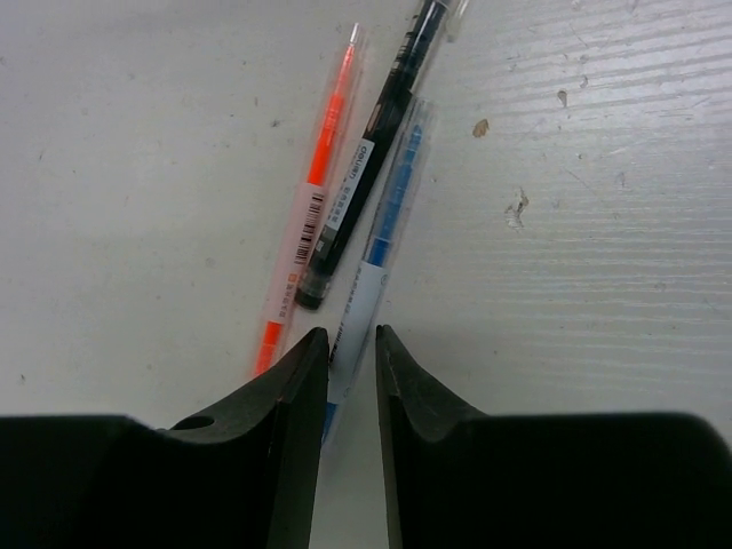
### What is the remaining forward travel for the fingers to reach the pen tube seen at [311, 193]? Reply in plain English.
Along the tool axis, the pen tube seen at [311, 193] sits beyond the tool tip by 3.6 centimetres.

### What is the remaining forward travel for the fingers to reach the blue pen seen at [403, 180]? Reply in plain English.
Along the tool axis, the blue pen seen at [403, 180] sits beyond the tool tip by 3.5 centimetres.

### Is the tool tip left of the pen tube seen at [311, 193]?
nope

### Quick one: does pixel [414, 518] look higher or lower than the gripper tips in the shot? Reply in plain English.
In the shot, pixel [414, 518] appears lower than the gripper tips.

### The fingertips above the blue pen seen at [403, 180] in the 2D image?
Nope.

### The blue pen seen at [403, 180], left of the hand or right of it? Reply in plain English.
To line up with the blue pen seen at [403, 180], the gripper must shift right.

